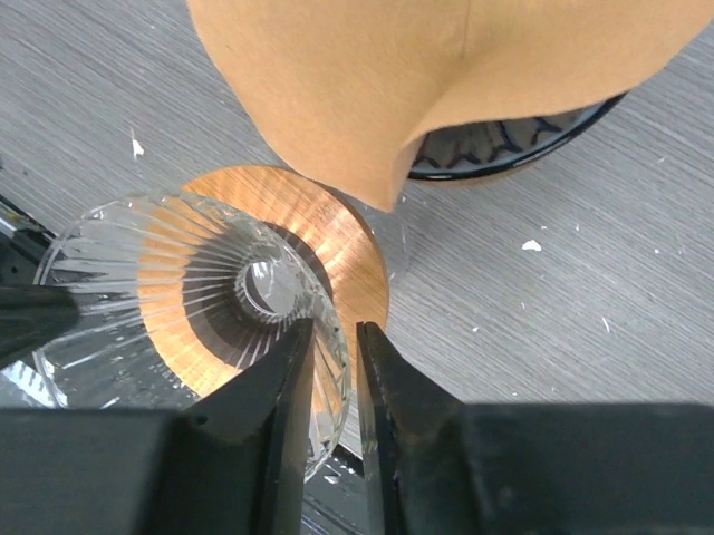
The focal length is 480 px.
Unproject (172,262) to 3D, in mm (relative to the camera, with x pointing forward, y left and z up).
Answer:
(172, 67, 2)

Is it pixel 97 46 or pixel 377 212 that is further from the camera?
pixel 97 46

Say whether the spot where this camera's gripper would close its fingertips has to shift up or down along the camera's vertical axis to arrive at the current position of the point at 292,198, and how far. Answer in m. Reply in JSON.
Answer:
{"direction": "up", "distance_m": 0.044}

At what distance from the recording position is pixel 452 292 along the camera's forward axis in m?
0.312

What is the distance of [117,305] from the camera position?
0.550 feet

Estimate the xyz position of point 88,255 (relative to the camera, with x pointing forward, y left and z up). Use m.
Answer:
(0.162, 0.092, 0.004)

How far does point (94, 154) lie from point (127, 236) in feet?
0.782

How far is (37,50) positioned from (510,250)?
369 mm

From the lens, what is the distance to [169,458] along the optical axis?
3.7cm

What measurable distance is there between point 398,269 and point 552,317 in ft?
0.327

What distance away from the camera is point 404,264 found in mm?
316

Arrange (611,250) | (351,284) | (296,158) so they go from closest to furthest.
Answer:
(296,158)
(351,284)
(611,250)

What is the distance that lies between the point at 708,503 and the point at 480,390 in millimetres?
302

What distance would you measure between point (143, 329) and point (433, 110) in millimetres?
135

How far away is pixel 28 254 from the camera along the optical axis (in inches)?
14.83

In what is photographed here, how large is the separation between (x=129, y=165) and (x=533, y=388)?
0.322m

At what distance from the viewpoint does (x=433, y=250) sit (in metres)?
0.310

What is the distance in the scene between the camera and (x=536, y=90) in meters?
0.083

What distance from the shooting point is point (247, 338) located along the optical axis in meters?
0.188

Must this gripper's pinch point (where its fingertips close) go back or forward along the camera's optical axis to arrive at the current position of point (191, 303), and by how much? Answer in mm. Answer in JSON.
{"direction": "forward", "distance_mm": 31}

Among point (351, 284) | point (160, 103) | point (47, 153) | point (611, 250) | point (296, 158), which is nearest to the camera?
point (296, 158)

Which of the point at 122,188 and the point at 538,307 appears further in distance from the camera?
the point at 122,188

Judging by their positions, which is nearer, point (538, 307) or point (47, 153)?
point (538, 307)

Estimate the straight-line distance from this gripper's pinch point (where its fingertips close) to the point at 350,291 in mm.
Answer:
23

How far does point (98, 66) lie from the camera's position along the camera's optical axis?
341mm

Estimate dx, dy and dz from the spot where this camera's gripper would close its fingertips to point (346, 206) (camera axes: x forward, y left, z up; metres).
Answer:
(0.017, -0.004, 0.041)

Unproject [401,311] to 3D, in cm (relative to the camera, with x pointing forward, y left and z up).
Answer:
(32.2, -2.9, -2.9)
